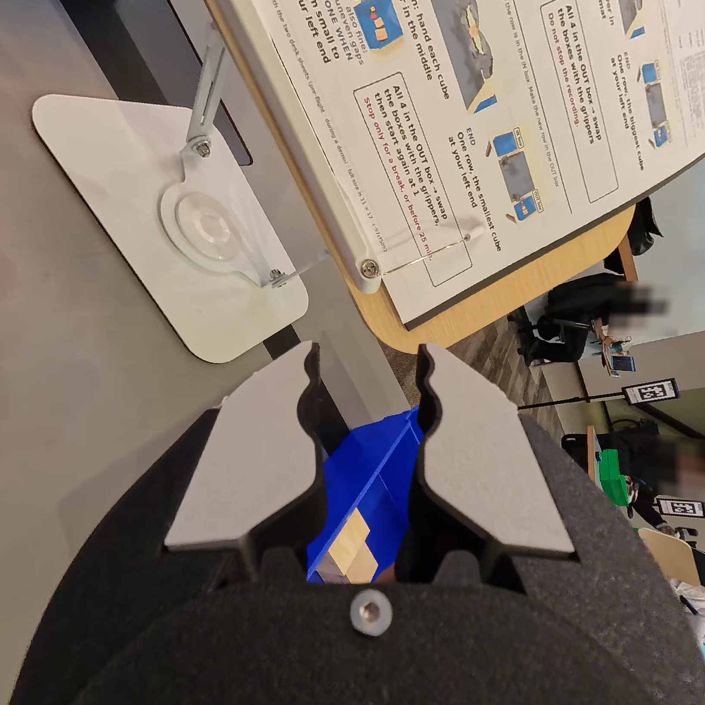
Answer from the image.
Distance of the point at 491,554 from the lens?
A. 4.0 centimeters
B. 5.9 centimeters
B
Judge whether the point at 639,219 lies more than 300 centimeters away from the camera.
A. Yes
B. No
B
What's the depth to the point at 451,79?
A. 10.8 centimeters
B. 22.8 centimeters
B
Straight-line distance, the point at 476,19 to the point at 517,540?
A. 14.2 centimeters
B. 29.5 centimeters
B
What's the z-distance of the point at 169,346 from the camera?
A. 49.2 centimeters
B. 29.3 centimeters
B
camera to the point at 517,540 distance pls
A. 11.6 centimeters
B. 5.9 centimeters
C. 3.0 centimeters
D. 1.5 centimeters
B
